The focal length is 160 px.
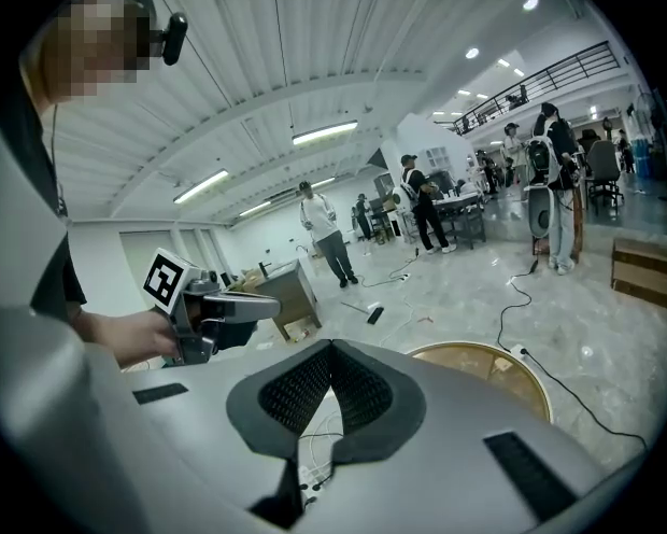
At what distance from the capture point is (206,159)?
6.519 feet

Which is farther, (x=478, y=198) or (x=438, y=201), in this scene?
(x=438, y=201)

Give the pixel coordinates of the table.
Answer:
[493, 369]

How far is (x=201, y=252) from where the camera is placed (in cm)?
420.1

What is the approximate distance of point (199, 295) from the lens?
0.576ft

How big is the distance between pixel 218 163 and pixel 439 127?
6.063 metres

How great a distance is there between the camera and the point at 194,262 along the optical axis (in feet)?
12.456

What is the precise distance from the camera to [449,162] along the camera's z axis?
3804 millimetres

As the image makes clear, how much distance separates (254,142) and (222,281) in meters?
4.362

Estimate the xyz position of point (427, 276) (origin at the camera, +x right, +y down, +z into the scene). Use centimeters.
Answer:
(122.2, 12.6, 194.7)

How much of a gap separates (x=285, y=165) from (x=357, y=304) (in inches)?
135.10

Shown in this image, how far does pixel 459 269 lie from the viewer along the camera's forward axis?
1728 mm

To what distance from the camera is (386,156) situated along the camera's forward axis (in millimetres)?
3696

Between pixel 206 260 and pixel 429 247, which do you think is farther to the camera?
pixel 206 260

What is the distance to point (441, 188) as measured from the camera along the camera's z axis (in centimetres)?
279.7

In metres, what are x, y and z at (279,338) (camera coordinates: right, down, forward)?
(-0.682, 0.908, 1.911)

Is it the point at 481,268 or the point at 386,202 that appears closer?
the point at 481,268

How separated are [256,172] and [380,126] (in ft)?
10.238
